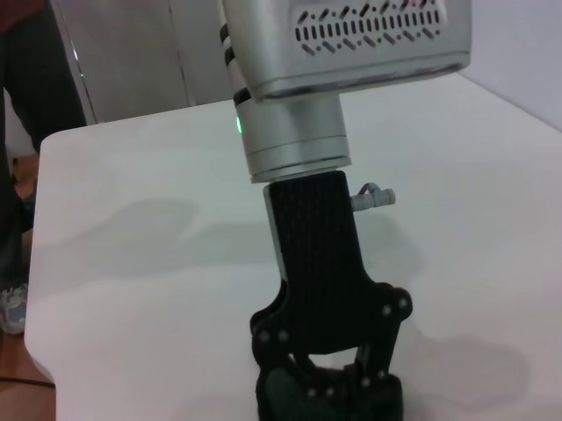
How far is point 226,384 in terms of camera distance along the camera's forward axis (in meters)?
0.365

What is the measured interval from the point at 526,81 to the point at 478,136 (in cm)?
9.8

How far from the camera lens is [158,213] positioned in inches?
21.01

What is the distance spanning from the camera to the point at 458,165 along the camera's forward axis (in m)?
0.582

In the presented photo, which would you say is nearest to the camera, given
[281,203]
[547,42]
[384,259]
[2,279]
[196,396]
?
[281,203]

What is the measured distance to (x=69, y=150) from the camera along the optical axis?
2.133 feet

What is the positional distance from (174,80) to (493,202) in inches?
69.13

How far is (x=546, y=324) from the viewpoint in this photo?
15.59 inches

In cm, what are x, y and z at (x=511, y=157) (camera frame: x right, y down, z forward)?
(24.7, -6.0, 58.8)

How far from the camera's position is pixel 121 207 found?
545 millimetres

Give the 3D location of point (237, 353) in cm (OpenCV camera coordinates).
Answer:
(-3.6, 10.3, 38.6)

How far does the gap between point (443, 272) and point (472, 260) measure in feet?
0.102

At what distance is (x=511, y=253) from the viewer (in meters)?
0.462

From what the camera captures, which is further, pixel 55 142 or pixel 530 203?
pixel 55 142

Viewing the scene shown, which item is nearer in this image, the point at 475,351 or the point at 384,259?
the point at 475,351

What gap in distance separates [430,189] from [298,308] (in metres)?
0.325

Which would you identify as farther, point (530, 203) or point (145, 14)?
point (145, 14)

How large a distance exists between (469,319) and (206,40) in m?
1.820

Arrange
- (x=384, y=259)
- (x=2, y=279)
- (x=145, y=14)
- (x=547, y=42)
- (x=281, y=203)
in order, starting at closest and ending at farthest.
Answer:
(x=281, y=203), (x=384, y=259), (x=547, y=42), (x=2, y=279), (x=145, y=14)

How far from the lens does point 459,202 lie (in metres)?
0.526

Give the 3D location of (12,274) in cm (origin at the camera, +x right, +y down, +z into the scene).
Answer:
(-77.8, 17.8, 152.5)

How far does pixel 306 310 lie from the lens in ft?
0.868

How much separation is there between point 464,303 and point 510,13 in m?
0.410
